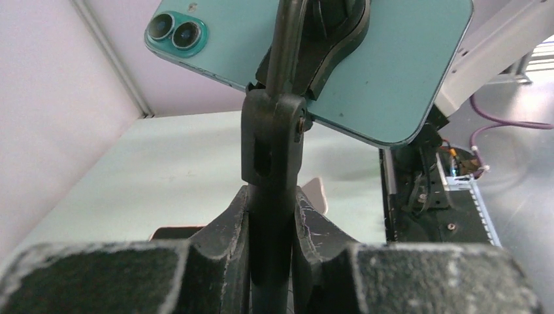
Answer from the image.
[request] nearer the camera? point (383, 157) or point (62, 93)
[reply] point (383, 157)
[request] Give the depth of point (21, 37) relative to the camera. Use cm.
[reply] 60.3
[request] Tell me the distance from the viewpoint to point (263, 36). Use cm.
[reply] 13.2
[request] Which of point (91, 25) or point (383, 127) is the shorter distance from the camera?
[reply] point (383, 127)
